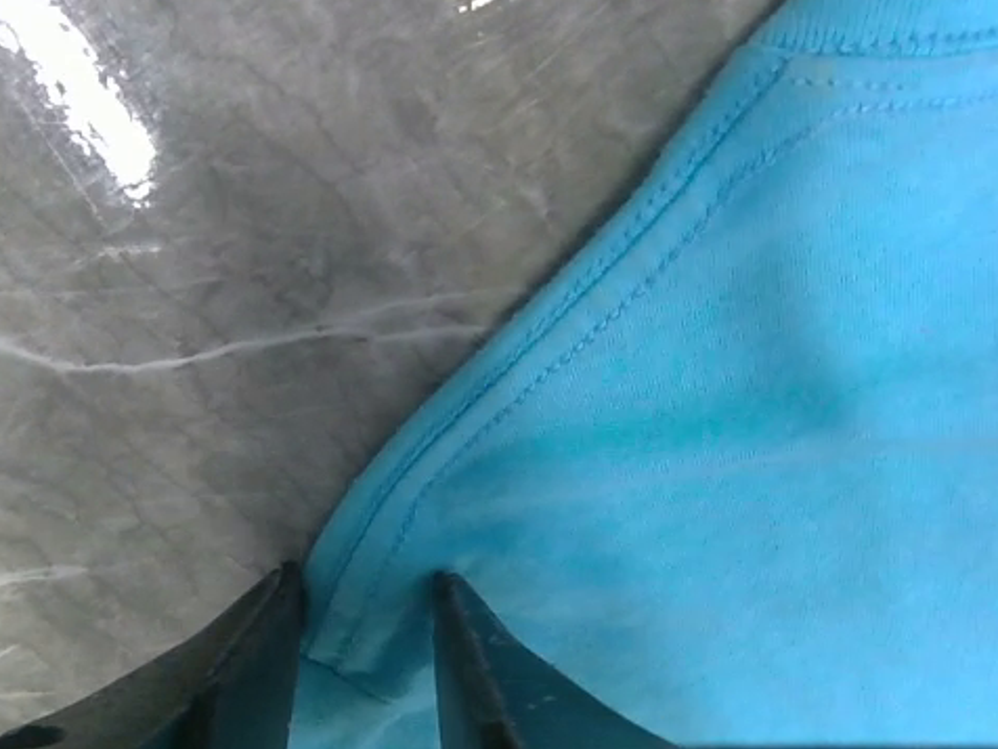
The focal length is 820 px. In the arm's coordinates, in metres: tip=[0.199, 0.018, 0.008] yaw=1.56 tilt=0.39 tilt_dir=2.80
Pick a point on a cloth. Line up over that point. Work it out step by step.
Cloth: at (751, 475)
Where the gripper would land: (364, 587)
Gap right in the image ≈ 0.069 m
Gap up in the image ≈ 0.020 m
Image right, in the arm's axes = (cos(yaw), sin(yaw)) = (cos(1.56), sin(1.56)) = (0.011, 1.000)
Image up, in the arm's axes = (-sin(yaw), cos(yaw)) = (-1.000, 0.011)
Move = gap right * image right + gap up * image up = 0.069 * (0.011, 1.000) + 0.020 * (-1.000, 0.011) = (-0.019, 0.069) m
Goal = tip + move = (0.199, 0.018) + (-0.019, 0.069) = (0.180, 0.087) m
Length of the move = sqrt((-0.019)^2 + 0.069^2) = 0.072 m
Lined up already (within 0.02 m)? 0.072 >= 0.02, so no
